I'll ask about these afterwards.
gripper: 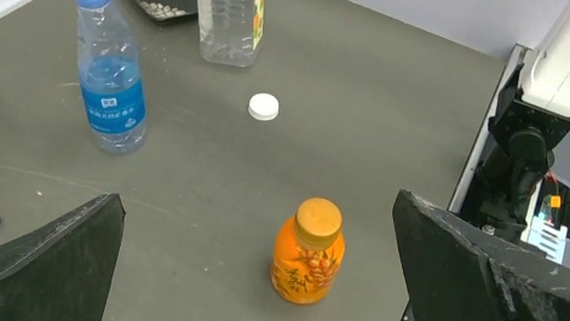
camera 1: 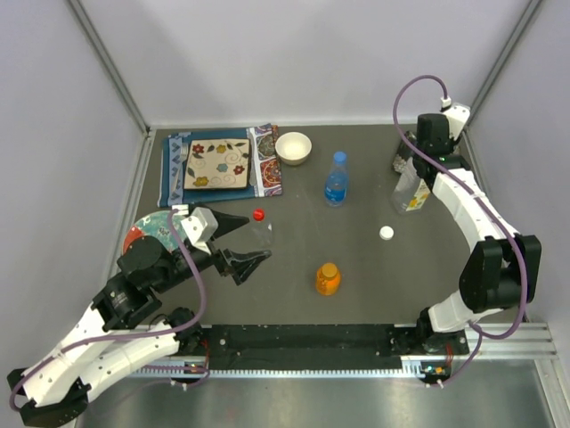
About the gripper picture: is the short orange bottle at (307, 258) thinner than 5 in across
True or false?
true
